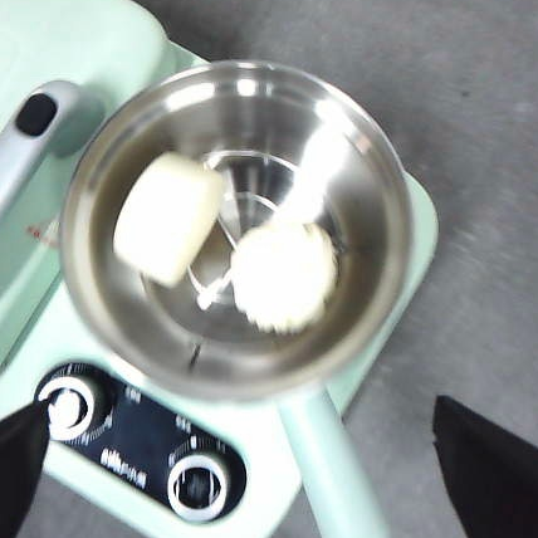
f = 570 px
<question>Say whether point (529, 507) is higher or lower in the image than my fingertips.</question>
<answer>lower</answer>
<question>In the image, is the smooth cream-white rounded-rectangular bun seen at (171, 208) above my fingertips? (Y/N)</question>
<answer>Y</answer>
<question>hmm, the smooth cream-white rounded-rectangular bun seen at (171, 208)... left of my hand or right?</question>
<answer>left</answer>
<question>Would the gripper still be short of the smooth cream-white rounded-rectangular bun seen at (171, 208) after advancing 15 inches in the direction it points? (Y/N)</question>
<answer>N</answer>
